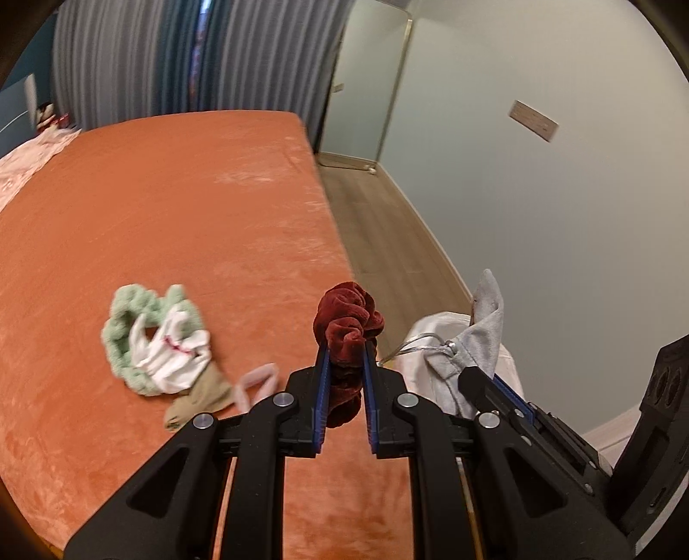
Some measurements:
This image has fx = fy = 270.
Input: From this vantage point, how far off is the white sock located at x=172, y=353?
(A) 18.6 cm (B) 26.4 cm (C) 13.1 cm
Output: B
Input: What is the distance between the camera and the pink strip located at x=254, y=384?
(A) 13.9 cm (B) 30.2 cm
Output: B
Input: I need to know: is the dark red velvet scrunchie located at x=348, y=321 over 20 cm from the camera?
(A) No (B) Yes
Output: A
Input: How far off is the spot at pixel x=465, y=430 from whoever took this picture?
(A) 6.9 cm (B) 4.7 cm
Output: A
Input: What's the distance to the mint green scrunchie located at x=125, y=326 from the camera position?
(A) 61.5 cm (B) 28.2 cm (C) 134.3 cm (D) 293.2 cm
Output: B
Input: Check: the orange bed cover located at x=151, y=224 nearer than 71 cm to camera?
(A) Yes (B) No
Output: A
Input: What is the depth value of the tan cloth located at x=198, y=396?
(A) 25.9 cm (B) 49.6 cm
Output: A
